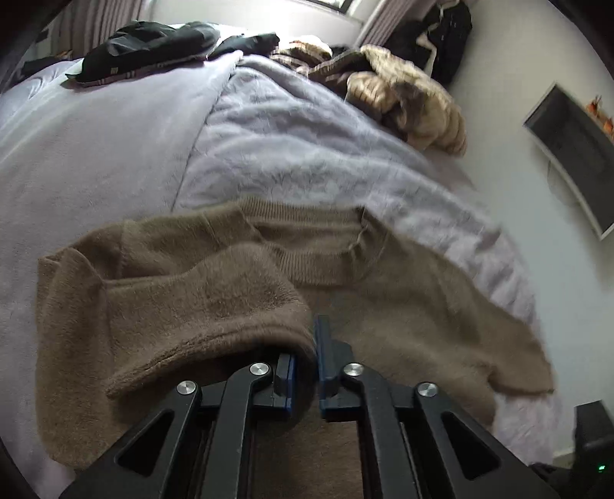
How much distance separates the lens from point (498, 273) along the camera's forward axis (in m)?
0.33

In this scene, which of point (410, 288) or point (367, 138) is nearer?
point (410, 288)

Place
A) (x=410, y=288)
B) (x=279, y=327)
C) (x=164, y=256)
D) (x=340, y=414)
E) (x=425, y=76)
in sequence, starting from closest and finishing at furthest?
(x=340, y=414), (x=279, y=327), (x=164, y=256), (x=410, y=288), (x=425, y=76)

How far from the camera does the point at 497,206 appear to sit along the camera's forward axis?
859 millimetres

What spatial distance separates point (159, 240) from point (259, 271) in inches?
3.71

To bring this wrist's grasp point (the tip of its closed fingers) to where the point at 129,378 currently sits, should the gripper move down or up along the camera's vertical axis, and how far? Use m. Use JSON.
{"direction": "down", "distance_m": 0.025}

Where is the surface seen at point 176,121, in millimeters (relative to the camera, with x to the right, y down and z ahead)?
(-179, -189, 244)

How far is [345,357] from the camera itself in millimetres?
86

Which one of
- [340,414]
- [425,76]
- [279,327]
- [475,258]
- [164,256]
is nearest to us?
[340,414]

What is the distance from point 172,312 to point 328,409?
0.381 ft

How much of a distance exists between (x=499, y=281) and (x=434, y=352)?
243mm

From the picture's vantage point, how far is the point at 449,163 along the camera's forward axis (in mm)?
531

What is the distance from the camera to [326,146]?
1.079 ft

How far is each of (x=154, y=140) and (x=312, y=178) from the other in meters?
0.20

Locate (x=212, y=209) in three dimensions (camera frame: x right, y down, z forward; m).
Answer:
(-0.086, -0.046, 0.196)

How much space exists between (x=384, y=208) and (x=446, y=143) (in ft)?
1.59

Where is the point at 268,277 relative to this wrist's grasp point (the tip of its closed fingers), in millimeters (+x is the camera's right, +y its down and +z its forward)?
(-25, -24, 15)

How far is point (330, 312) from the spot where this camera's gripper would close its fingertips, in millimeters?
64

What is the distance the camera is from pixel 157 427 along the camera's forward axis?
45 millimetres

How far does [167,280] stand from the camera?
14.2 centimetres

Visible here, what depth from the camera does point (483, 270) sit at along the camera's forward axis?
314mm

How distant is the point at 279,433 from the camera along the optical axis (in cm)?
13.0

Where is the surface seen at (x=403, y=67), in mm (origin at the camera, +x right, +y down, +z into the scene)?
(244, -492, 414)

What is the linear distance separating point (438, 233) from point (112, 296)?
14.85 inches

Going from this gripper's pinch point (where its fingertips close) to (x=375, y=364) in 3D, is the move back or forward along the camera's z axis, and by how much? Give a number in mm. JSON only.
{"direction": "forward", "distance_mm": 49}

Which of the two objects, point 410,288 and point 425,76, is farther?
point 425,76

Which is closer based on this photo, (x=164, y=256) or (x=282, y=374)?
(x=282, y=374)
